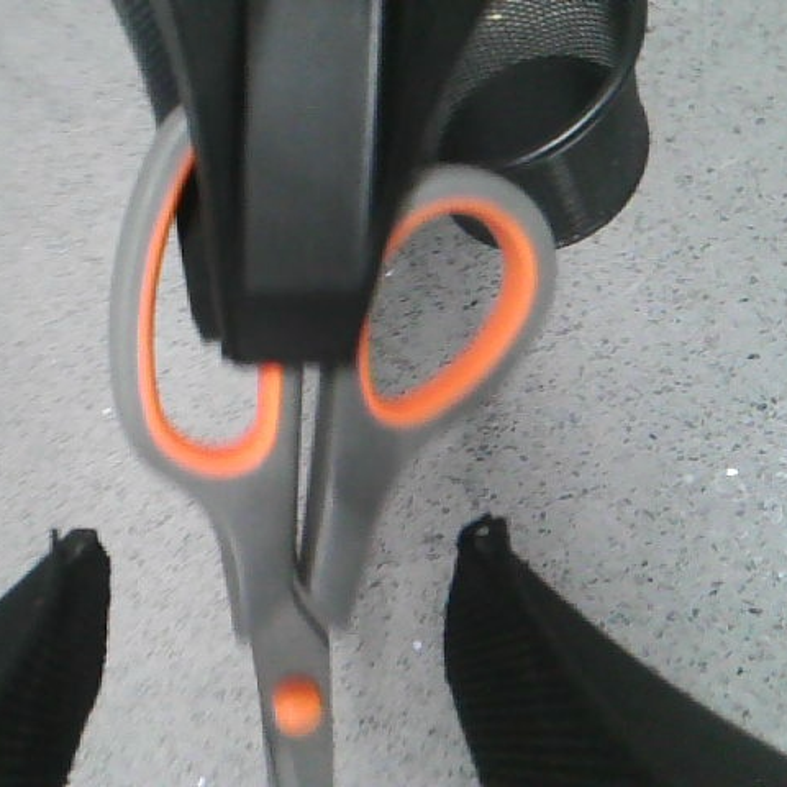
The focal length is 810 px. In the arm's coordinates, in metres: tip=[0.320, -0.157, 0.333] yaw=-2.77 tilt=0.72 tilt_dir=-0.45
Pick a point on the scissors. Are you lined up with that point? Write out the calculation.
Scissors: at (292, 594)
Where the gripper would land if lowered vertically: (288, 588)
Error right in the image ≈ -0.002 m
Error up in the image ≈ -0.002 m
Image right, in the arm's axes = (cos(yaw), sin(yaw)) = (cos(-2.77), sin(-2.77)) = (-0.932, -0.363)
Image up, in the arm's axes = (-sin(yaw), cos(yaw)) = (0.363, -0.932)
Move = error right · image right + error up · image up = -0.002 · (-0.932, -0.363) + (-0.002) · (0.363, -0.932) = (0.001, 0.003) m
New position = tip + move = (0.320, -0.157) + (0.001, 0.003) = (0.321, -0.154) m
Length of the move = √(0.001² + 0.003²) = 0.003 m
Lined up (within 0.02 m)? 0.003 < 0.02, so yes
